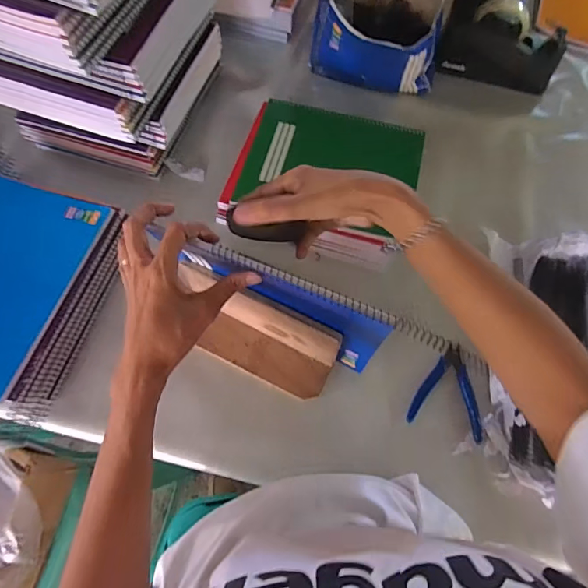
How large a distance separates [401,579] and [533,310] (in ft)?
0.65

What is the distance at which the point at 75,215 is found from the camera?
55.5 centimetres

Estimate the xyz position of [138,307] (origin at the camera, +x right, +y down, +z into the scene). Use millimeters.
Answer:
(-129, 10, 372)

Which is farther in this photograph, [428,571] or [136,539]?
[136,539]

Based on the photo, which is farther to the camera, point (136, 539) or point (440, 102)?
point (440, 102)

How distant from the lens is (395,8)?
69.4 centimetres

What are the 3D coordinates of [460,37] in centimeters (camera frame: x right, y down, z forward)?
(27.6, -42.5, 67.8)

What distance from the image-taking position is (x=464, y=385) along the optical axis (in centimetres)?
53.9

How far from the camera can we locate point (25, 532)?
58.2 cm

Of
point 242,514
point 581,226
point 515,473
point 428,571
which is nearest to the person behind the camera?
point 428,571

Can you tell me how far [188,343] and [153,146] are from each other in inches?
13.13

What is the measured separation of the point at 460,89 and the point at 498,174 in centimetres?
18.5

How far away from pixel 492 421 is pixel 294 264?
320mm

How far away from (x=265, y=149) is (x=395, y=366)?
0.35 m

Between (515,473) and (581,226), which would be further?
(581,226)

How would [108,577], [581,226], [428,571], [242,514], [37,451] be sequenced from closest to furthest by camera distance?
[428,571]
[108,577]
[242,514]
[581,226]
[37,451]

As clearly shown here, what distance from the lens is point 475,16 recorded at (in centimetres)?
65.2

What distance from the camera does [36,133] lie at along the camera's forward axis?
623 millimetres

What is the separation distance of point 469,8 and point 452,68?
0.09m

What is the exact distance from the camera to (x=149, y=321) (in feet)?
1.21

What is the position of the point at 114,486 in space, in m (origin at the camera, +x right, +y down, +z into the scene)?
(-0.134, 0.142, 0.345)

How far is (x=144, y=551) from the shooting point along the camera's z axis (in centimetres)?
35.8

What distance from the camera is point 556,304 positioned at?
1.885 ft
